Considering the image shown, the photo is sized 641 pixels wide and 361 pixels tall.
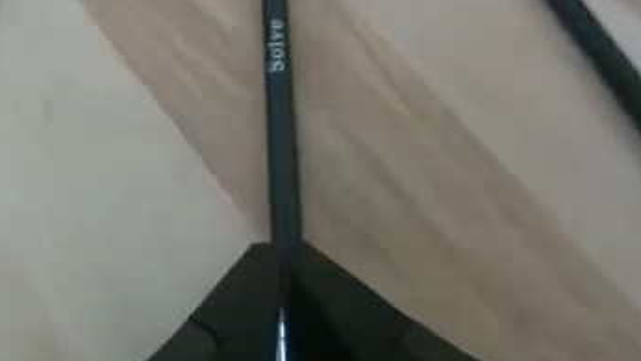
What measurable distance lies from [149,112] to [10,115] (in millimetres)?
27

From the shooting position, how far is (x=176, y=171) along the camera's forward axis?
108 mm

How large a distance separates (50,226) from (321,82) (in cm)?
5.7

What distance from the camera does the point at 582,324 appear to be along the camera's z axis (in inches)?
4.24

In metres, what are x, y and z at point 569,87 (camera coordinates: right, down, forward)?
(0.045, -0.017, 0.115)

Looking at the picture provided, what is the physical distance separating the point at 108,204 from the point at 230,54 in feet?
0.120

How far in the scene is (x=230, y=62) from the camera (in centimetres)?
11.3

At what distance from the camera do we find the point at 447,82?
0.375 feet

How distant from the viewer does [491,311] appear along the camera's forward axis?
107 mm

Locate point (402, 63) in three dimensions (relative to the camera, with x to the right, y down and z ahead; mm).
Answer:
(15, -22, 115)

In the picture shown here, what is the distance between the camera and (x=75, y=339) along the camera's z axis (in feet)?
0.333

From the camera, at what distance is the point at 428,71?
115 mm

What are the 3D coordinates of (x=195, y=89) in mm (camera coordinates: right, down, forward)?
(-24, -17, 111)

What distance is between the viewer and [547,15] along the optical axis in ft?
0.387

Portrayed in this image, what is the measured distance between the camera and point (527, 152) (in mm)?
113

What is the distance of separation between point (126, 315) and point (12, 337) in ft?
0.069

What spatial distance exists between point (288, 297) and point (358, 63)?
0.047m
